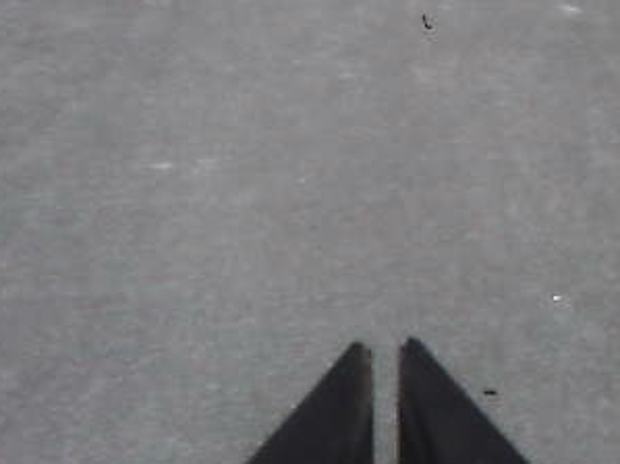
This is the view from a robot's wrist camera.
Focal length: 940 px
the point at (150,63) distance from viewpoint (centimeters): 44.0
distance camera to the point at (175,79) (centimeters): 42.7
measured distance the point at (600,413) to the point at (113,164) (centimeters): 20.8
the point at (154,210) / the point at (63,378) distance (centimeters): 8.1
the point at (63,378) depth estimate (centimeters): 28.9
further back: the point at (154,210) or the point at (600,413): point at (154,210)
